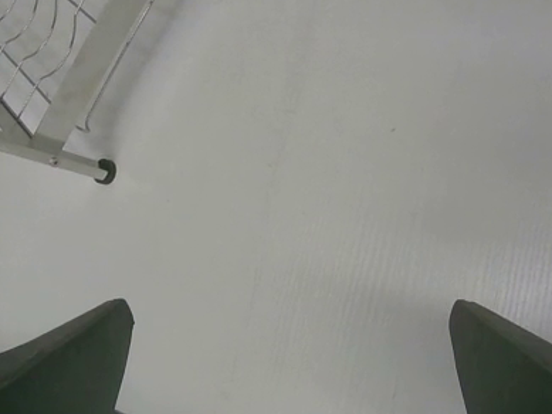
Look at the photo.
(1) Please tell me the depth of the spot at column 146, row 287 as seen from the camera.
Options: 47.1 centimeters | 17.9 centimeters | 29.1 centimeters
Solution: 47.1 centimeters
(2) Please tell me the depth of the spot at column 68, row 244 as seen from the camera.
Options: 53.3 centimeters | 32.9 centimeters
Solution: 53.3 centimeters
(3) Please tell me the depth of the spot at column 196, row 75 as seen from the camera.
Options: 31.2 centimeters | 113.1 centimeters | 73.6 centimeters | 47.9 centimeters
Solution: 47.9 centimeters
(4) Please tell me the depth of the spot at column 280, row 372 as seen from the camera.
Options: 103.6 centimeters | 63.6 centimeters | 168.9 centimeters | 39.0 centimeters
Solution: 39.0 centimeters
